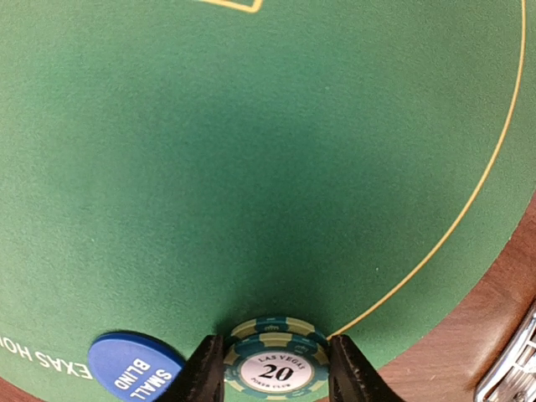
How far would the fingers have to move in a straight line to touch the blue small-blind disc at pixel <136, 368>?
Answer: 5.7 centimeters
